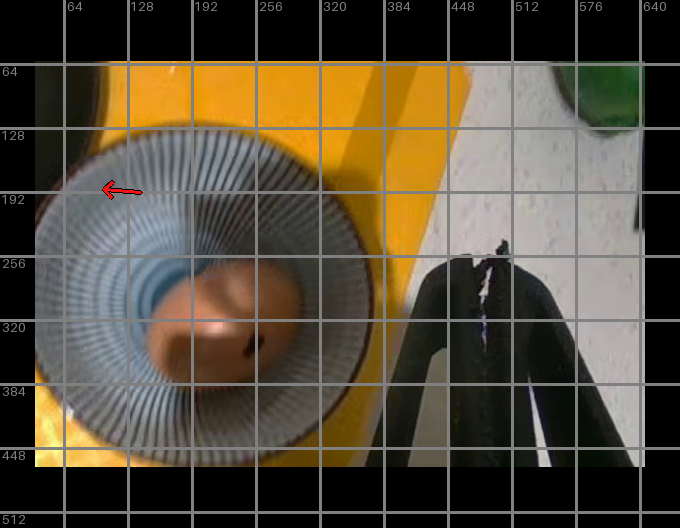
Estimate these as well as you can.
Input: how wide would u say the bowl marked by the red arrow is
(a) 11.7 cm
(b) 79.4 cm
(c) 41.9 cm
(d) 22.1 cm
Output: (a) 11.7 cm
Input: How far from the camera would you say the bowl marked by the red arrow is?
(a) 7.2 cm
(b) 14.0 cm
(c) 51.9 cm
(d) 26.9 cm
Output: (d) 26.9 cm
